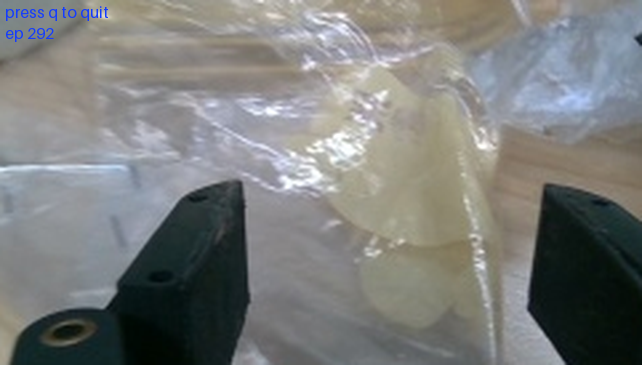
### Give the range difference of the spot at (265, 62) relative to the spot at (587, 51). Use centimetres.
around 4.1 centimetres

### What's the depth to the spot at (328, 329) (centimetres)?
around 10.3 centimetres

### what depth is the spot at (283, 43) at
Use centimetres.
around 15.1 centimetres

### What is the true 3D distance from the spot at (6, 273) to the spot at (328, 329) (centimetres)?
around 8.0 centimetres

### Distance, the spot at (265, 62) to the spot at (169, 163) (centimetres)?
around 3.6 centimetres

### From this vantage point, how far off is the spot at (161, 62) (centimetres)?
around 15.5 centimetres

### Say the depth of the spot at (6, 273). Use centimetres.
around 13.4 centimetres

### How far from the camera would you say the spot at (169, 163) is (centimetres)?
around 13.8 centimetres

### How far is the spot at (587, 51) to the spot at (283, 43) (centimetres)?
around 7.4 centimetres

